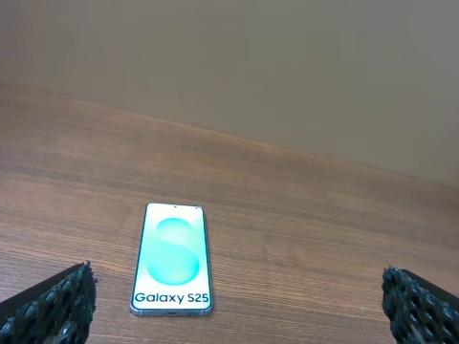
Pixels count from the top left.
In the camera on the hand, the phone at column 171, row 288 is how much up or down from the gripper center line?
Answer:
About 0.143m down.
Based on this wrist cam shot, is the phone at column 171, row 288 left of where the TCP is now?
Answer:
yes
